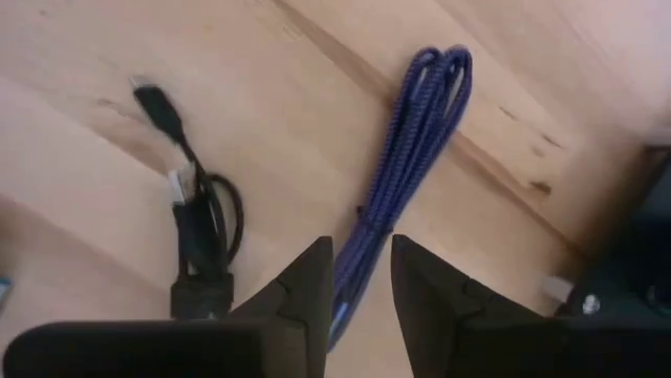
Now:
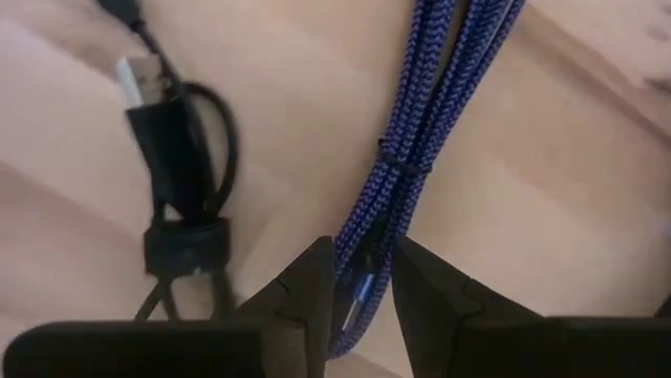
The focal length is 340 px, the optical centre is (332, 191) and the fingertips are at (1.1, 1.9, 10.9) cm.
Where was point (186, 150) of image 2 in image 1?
[207, 224]
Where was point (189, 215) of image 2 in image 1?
[203, 271]
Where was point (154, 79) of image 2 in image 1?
[192, 180]
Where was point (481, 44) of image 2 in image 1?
[431, 147]
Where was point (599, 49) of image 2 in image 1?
[500, 161]
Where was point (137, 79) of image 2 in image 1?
[181, 181]
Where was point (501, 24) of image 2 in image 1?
[443, 137]
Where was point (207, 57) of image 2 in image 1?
[223, 153]
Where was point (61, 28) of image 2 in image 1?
[111, 127]
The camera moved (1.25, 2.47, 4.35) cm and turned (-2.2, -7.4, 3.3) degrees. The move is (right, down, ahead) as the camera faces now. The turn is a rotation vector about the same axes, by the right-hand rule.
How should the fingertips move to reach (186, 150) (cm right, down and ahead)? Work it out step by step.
Same point in image 1: (207, 224)
Lens distortion: small
Without the rotation = (207, 224) rotated by (2.2, 7.4, -3.3) degrees = (257, 215)
Parallax in x = 257 - 186 = 71 px
Pixels from centre = 257 - 332 = -75 px
Depth = (focal length * move right - pixels from centre * move ahead) / parallax = (340 * 1.25 - (-75) * 4.35) / 71 = (425 - (-326.25)) / 71 = 751.25 / 71 = 10.6 cm
Right of the camera = (x - centre x) * depth / focal length = (186 - 332) * 10.6 / 340 = -4.6 cm
Down from the camera = (y - centre y) * depth / focal length = (150 - 191) * 10.6 / 340 = -1.3 cm
From the fingertips = (right, down, depth) - fingertips = (-4.6, -1.3, 10.6) - (1.1, 1.9, 10.9) = (-5.7, -3.2, -0.3) cm
Is that point where the fingertips would close? no
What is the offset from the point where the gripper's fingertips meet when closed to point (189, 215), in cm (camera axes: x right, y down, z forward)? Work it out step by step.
Same point in image 1: (203, 271)
Lens distortion: small
Without the rotation = (203, 271) rotated by (2.2, 7.4, -3.3) degrees = (256, 260)
Parallax in x = 256 - 189 = 67 px
Pixels from centre = 256 - 332 = -76 px
Depth = (focal length * move right - pixels from centre * move ahead) / parallax = (340 * 1.25 - (-76) * 4.35) / 67 = (425 - (-330.6)) / 67 = 755.6 / 67 = 11.3 cm
Right of the camera = (x - centre x) * depth / focal length = (189 - 332) * 11.3 / 340 = -4.8 cm
Down from the camera = (y - centre y) * depth / focal length = (215 - 191) * 11.3 / 340 = 0.8 cm
From the fingertips = (right, down, depth) - fingertips = (-4.8, 0.8, 11.3) - (1.1, 1.9, 10.9) = (-5.9, -1.1, 0.4) cm
Is that point where the fingertips would close? no
